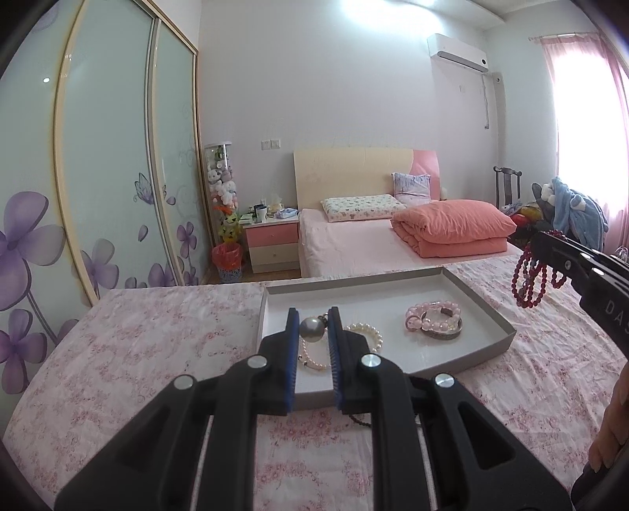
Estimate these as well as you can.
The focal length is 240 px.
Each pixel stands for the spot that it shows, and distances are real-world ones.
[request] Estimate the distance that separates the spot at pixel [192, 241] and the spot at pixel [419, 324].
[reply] Going straight from the spot at pixel [192, 241] to the spot at pixel [419, 324] covers 1.917m.
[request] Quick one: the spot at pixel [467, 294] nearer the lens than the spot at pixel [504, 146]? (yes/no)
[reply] Yes
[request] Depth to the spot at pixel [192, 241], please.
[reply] The photo places the spot at pixel [192, 241] at a depth of 1.823m.
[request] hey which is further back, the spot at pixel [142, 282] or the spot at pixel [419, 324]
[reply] Of the two, the spot at pixel [142, 282] and the spot at pixel [419, 324], the farther is the spot at pixel [142, 282].
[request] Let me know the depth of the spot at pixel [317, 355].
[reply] The distance between the lens and the spot at pixel [317, 355] is 0.286m.
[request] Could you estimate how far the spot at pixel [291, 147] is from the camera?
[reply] The estimated depth of the spot at pixel [291, 147] from the camera is 2.083m.
